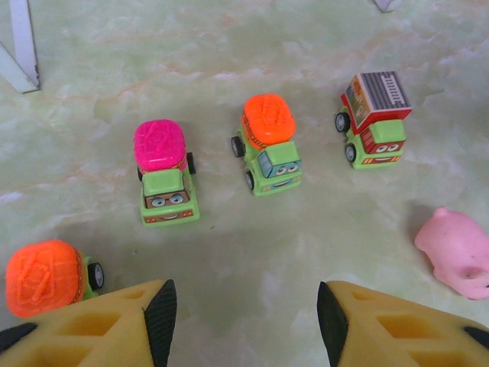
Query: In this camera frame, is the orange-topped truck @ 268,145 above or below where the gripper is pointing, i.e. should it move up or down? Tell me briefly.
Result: Needs to go up.
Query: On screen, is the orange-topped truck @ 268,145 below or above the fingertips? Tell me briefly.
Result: The orange-topped truck @ 268,145 appears above the fingertips in the image.
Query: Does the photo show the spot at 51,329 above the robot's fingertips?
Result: No.
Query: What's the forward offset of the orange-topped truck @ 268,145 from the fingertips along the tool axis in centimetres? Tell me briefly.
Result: 8.1 centimeters from the fingertips.
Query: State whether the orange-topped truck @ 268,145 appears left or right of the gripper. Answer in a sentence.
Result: For the orange-topped truck @ 268,145, it's right.
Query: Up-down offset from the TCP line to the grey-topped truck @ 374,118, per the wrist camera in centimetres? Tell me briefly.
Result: Approximately 2.2 centimeters up.
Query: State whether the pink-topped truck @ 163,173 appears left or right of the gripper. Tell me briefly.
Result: Left, judging by the image.
